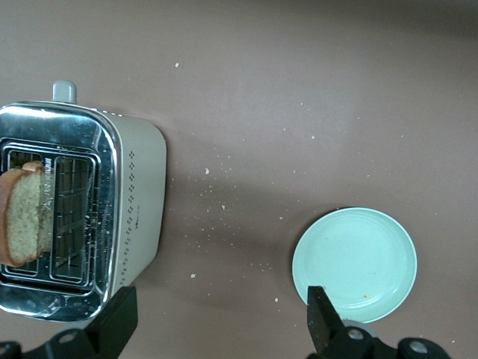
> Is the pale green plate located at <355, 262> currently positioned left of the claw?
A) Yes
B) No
B) No
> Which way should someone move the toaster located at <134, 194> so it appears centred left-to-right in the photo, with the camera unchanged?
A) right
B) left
A) right
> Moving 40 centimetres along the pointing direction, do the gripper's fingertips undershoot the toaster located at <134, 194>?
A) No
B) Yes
A) No
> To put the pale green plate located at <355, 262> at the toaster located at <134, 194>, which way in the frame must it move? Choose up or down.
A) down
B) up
B) up
